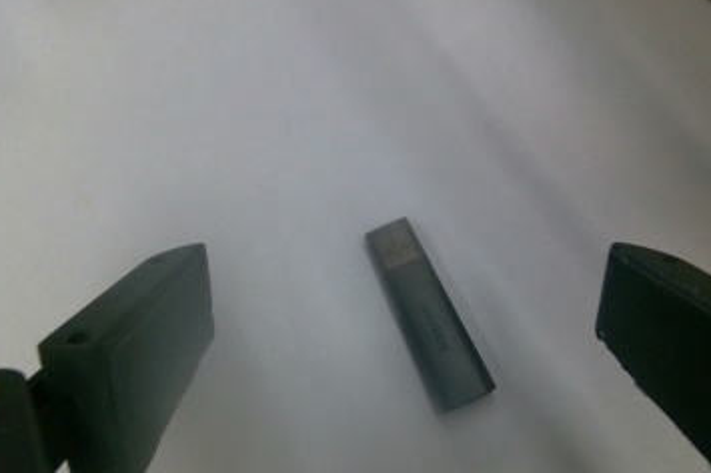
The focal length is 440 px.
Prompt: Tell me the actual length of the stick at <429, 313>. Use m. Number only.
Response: 0.062

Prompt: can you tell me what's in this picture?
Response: a small dark stick that looks like a usb adapter lies on a plain whitish surface, with two dark gripper fingers at the sides.

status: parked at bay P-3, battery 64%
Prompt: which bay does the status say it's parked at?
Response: P-3

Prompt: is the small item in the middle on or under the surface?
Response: on

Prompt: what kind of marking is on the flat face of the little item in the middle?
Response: faint dark lettering

